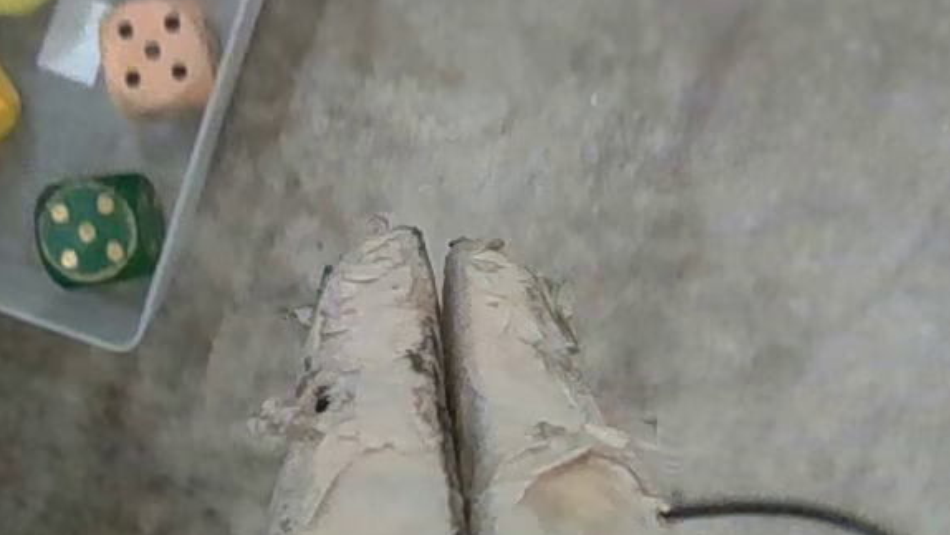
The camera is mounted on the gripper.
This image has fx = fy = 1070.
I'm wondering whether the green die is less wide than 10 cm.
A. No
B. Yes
B
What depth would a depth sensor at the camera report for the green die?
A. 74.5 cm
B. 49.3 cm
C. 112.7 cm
B
